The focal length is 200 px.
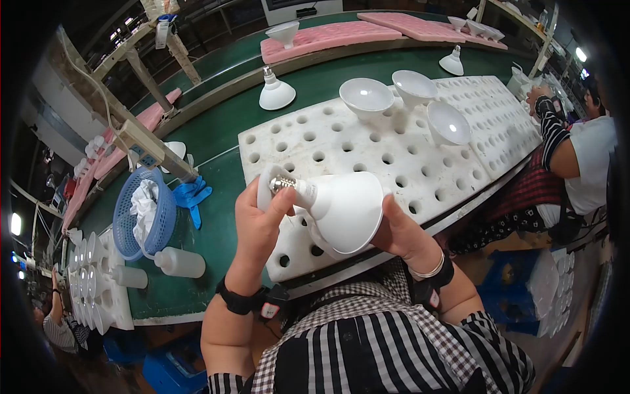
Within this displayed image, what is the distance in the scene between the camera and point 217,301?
245 mm

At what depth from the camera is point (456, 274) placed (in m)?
0.25

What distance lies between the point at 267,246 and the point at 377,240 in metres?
0.16

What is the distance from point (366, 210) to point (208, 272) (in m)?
0.39

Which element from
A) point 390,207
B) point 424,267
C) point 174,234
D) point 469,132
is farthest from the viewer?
point 174,234

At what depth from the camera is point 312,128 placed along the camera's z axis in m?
0.46

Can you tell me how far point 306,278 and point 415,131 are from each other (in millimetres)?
418

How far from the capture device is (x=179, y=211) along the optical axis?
472 mm

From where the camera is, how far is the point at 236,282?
24.1 centimetres

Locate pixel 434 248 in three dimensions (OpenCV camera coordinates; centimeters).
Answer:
(17.3, 7.5, 24.8)

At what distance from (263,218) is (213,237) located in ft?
0.96

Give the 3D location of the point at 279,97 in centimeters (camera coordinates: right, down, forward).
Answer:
(-10.3, -28.5, 52.9)

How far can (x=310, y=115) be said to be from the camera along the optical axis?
481 mm

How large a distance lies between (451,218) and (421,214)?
10.3 cm

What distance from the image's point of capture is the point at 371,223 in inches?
8.94

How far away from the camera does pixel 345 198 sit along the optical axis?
0.23 m

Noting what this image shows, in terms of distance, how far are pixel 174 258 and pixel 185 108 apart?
53.3 cm

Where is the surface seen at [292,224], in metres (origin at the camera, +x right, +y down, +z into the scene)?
(-0.043, 0.055, 0.385)

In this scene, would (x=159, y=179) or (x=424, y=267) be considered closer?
(x=424, y=267)

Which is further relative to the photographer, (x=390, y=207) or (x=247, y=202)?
(x=247, y=202)

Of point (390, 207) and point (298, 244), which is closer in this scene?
point (390, 207)

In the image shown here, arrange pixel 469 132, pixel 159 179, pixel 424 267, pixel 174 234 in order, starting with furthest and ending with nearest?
1. pixel 174 234
2. pixel 159 179
3. pixel 469 132
4. pixel 424 267

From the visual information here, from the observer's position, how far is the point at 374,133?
443 mm
